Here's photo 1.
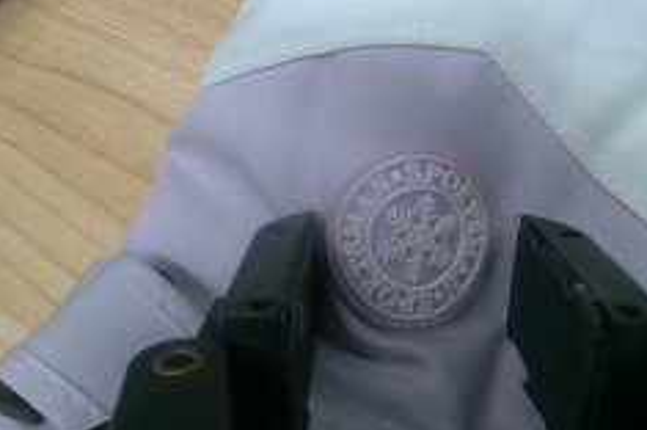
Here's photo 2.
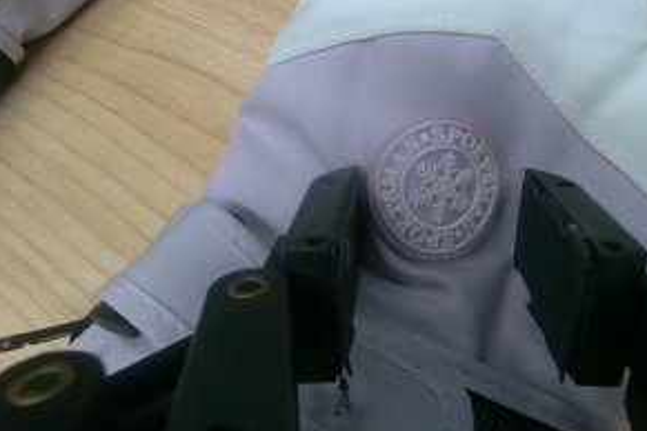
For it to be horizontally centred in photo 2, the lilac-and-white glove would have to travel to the left.
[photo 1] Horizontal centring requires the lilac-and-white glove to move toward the left.
